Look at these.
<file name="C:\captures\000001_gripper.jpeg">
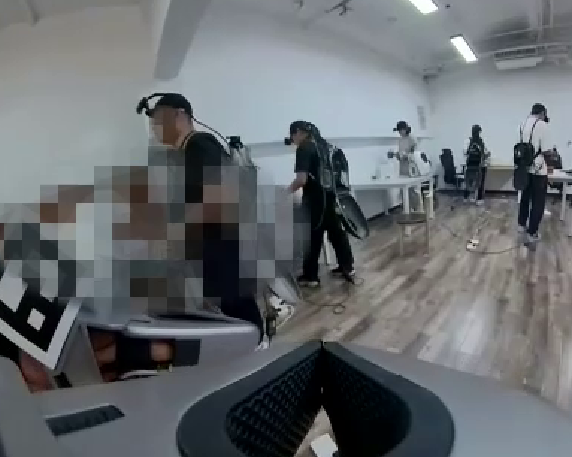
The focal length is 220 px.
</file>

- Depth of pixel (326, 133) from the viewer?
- 2.77 m.
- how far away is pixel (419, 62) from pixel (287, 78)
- 3.41 m.
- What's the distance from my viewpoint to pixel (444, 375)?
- 0.06 m.
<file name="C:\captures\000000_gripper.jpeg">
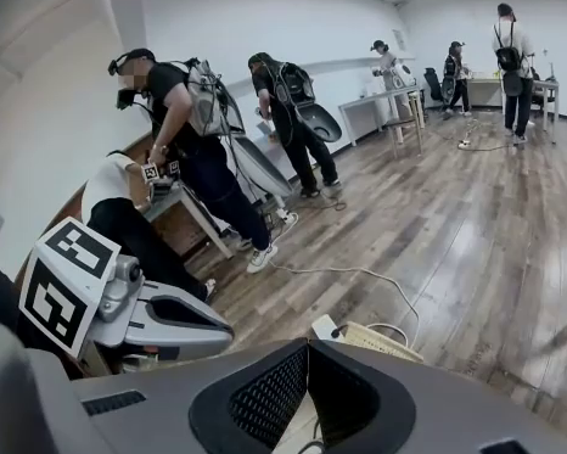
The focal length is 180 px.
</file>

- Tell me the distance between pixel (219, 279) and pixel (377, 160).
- 2.18 m.
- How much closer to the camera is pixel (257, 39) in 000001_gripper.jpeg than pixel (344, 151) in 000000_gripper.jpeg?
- 0.80 m.
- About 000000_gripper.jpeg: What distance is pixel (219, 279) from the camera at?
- 1.48 m.
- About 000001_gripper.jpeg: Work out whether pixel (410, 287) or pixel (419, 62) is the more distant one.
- Pixel (419, 62).
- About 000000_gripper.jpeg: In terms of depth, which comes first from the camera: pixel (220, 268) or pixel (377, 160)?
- Pixel (220, 268).
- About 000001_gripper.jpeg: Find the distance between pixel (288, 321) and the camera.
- 1.69 m.
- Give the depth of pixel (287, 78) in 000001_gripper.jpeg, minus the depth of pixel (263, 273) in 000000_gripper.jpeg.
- 1.06 m.
